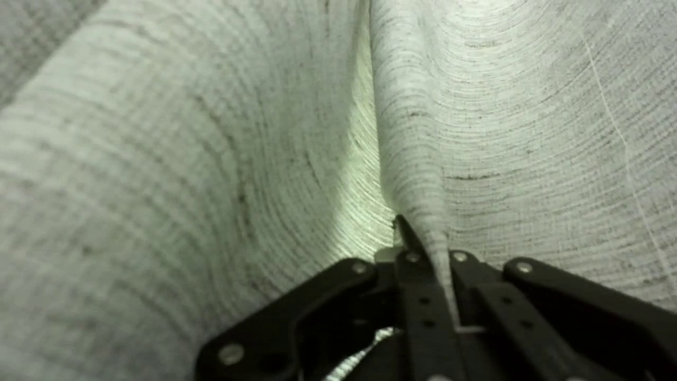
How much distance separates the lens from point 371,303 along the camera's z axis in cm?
12.1

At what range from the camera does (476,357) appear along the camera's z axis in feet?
0.28

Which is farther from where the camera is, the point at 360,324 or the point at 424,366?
the point at 360,324

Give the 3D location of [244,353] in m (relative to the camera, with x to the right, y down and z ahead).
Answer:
(-0.021, 0.036, 0.087)

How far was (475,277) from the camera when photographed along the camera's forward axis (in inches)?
4.57

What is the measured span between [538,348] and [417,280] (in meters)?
0.04

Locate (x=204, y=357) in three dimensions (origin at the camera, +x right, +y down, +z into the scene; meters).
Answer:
(-0.030, 0.036, 0.085)

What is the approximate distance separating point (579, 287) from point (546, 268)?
11 mm

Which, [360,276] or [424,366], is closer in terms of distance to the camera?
[424,366]

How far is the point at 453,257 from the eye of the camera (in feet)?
0.42

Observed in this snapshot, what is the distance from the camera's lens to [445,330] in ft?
0.28

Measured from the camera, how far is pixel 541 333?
0.09 meters

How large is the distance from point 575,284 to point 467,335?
0.134 ft

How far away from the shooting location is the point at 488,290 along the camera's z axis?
0.10 meters

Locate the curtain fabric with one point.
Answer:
[529, 121]

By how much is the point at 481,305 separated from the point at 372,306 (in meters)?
0.04

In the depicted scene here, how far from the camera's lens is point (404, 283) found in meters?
0.11
